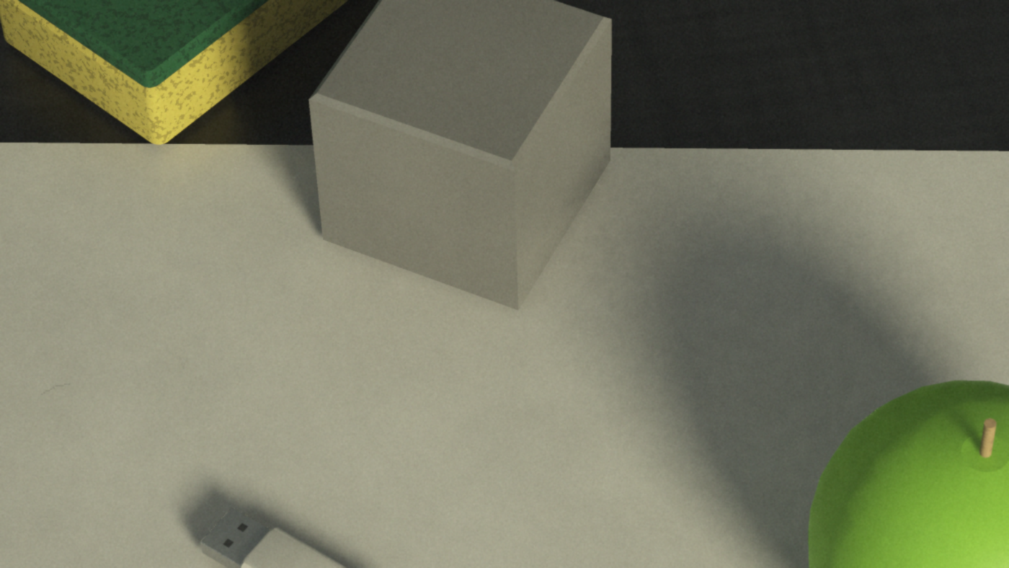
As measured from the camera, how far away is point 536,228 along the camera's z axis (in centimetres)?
74.9

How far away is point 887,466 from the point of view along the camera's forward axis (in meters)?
0.65

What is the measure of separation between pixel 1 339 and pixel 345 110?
0.341ft

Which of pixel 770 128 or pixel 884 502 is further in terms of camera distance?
pixel 770 128

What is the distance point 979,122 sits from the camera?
796 mm

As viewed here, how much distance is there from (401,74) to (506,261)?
0.168 feet

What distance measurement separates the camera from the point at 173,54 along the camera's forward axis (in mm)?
777

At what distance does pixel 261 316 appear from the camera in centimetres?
75.9

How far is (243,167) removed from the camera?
0.79m

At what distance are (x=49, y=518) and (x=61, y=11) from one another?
0.14 meters

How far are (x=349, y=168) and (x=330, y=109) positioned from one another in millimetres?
19

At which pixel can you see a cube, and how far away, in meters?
(464, 138), 0.723 meters

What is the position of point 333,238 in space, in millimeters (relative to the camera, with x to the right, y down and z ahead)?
(-42, -11, 770)

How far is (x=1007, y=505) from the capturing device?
0.64 m

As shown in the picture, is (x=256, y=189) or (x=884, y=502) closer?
(x=884, y=502)

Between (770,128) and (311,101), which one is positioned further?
(770,128)

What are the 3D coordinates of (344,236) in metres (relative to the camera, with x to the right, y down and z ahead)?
(-0.039, -0.012, 0.767)

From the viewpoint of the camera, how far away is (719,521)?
2.355 feet
